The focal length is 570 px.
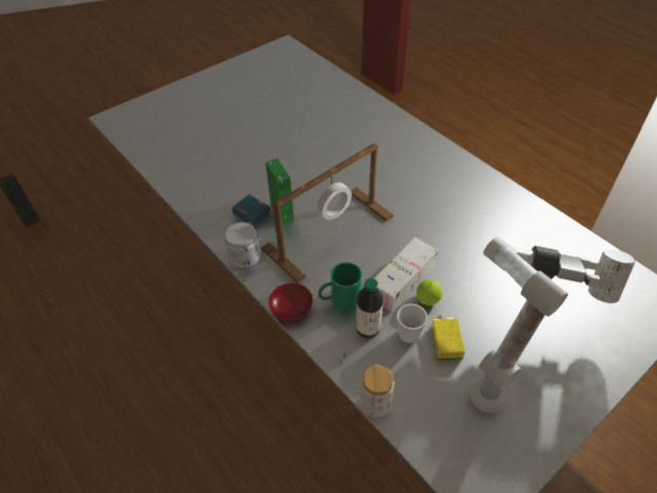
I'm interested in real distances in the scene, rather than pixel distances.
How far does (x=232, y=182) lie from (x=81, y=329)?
890 mm

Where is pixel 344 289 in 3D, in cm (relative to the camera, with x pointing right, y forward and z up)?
(3.9, 139.6, -10.5)

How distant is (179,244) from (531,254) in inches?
61.55

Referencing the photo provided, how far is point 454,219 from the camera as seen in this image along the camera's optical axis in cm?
166.5

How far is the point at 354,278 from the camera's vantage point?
4.842 feet

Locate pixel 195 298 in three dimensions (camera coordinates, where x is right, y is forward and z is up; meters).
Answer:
(-0.520, 2.243, -0.203)

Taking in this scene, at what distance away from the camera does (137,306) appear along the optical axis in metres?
2.222

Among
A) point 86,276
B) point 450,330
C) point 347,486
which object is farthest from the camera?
point 86,276

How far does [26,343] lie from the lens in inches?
83.63

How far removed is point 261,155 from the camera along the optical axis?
1.864 m

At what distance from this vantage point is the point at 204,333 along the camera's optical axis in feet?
7.018

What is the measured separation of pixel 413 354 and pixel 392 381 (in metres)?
0.194

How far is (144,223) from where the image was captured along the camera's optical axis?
8.237 feet

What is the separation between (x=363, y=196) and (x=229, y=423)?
880 millimetres

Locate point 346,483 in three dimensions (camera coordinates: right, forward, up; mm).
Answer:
(56, 1772, -736)

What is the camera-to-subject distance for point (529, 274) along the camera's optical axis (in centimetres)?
110.4

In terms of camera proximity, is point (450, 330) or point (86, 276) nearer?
point (450, 330)

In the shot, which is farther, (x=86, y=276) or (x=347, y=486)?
(x=86, y=276)

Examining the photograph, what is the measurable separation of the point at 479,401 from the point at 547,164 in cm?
180.2

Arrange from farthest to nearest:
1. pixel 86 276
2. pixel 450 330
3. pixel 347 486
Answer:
pixel 86 276, pixel 347 486, pixel 450 330

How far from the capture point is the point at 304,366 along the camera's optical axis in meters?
2.040

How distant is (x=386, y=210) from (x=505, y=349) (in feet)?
2.145
